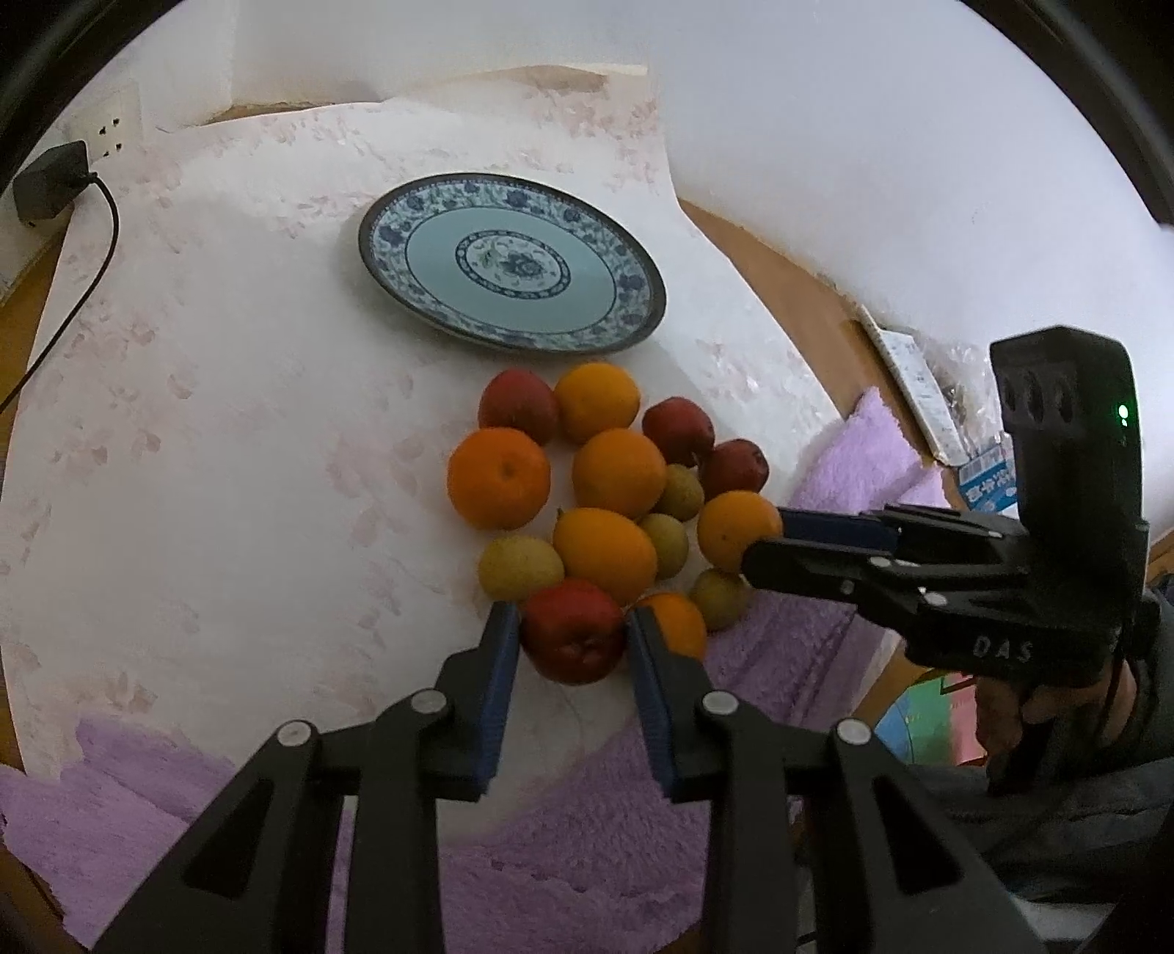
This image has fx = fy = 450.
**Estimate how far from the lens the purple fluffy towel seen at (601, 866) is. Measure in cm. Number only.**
11

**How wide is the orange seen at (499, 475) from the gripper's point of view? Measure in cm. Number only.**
4

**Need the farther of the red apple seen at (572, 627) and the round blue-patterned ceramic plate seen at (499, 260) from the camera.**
round blue-patterned ceramic plate

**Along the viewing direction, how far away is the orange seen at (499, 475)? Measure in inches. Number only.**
6

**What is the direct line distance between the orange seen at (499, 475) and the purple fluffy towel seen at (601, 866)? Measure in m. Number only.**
0.13

